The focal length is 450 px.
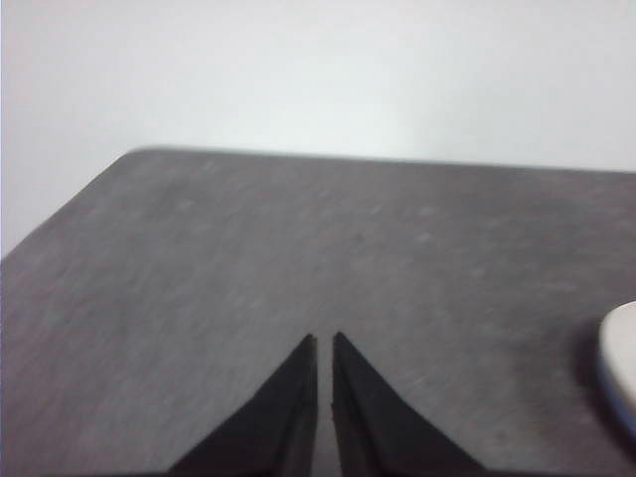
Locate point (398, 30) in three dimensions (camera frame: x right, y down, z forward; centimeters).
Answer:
(10.5, -30.0, 65.1)

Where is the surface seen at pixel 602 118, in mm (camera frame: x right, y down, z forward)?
(442, -192, 723)

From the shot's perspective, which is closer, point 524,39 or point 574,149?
point 524,39

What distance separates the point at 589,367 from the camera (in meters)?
0.348

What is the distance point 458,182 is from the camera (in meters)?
0.672

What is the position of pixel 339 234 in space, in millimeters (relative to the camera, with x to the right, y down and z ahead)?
(16, -6, 511)

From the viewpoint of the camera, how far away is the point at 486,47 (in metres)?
0.665

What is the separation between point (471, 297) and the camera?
419 millimetres

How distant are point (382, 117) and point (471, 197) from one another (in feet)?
0.635

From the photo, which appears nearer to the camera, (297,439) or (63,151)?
(297,439)

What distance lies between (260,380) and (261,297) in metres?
0.095

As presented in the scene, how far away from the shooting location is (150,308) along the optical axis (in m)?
0.375

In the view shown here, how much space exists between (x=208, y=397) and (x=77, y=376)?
0.092 m

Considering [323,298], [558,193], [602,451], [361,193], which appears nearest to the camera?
[602,451]

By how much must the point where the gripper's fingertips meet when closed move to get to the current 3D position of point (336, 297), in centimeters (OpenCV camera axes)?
(0.9, 2.3, 28.2)

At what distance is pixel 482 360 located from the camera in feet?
1.138

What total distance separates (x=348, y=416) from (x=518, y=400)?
0.265 metres

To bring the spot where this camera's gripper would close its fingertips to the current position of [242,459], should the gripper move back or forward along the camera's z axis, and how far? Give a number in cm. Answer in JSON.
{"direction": "back", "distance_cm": 5.4}

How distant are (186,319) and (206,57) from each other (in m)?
0.448

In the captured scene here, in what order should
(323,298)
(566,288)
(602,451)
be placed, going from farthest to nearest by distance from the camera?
(566,288) > (323,298) > (602,451)

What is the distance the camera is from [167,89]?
0.682 m

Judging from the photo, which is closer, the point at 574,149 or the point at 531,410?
the point at 531,410

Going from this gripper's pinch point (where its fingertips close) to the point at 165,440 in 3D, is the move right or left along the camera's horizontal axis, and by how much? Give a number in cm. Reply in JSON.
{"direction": "left", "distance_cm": 9.6}

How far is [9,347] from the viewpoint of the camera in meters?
0.327

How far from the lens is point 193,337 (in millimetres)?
348

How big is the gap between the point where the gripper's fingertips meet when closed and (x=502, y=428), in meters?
0.223

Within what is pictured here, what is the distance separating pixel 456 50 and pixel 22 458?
2.234 feet
